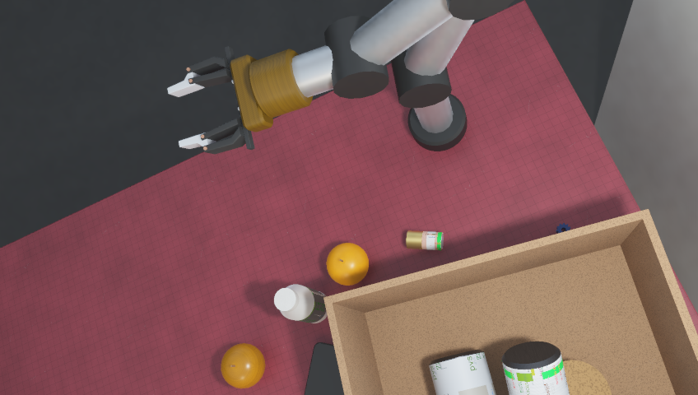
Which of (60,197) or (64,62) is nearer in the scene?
(60,197)

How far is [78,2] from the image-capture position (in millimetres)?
2338

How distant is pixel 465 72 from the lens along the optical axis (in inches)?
37.85

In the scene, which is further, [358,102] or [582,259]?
[358,102]

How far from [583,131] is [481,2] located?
0.384 metres

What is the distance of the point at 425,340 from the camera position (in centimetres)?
87.7

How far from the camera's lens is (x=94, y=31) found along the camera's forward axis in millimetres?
2285

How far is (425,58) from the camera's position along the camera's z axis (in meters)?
0.704

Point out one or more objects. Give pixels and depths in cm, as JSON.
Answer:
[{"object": "battery", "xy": [425, 240], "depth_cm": 88.8}, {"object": "bottle", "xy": [301, 304], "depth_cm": 83.1}]

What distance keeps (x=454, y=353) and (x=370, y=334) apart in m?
0.121

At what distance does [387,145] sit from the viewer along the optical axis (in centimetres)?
96.5

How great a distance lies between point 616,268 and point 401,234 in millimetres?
296

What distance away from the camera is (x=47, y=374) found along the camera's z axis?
3.350ft

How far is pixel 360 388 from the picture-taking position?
76.1 cm

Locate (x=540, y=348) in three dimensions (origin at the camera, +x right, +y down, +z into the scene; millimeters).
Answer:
(219, 173, 720)

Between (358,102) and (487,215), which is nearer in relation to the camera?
(487,215)

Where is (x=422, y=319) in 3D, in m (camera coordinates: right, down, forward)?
(0.104, 0.172, 0.885)

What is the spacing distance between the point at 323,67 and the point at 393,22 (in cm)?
10.5
